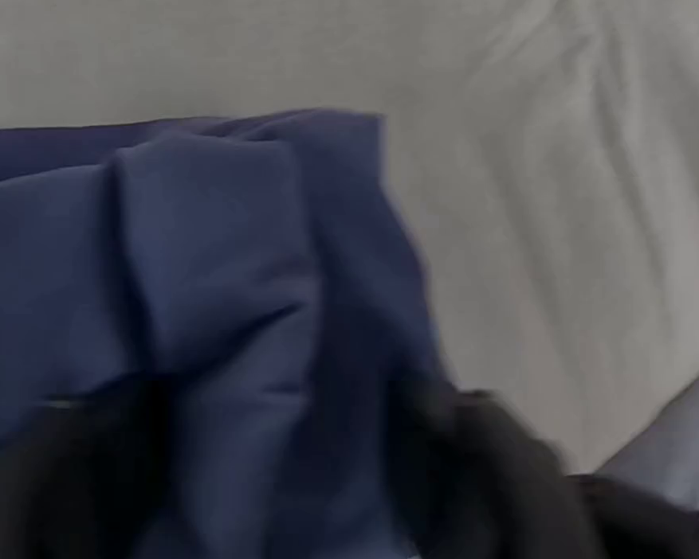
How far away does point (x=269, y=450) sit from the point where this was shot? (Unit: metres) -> 0.093 metres
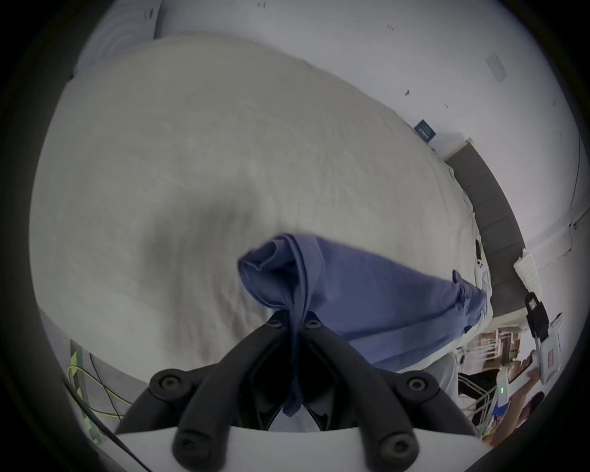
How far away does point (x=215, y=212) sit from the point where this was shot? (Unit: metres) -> 0.148 metres
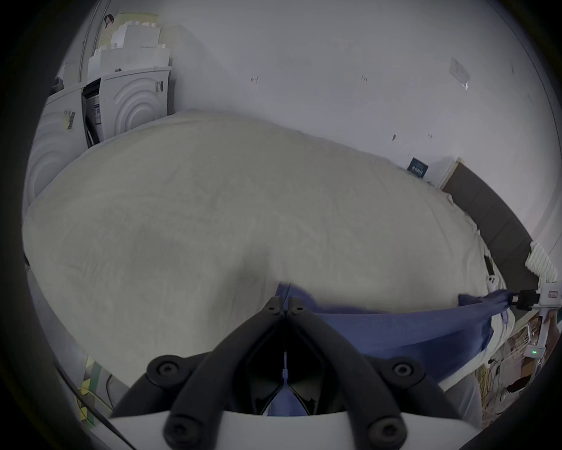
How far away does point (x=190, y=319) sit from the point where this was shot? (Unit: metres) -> 0.169 metres
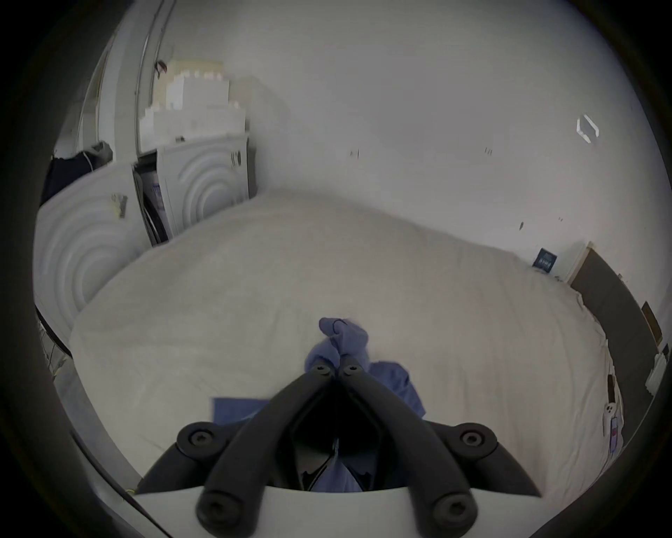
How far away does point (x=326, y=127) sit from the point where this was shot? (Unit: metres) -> 0.846 metres
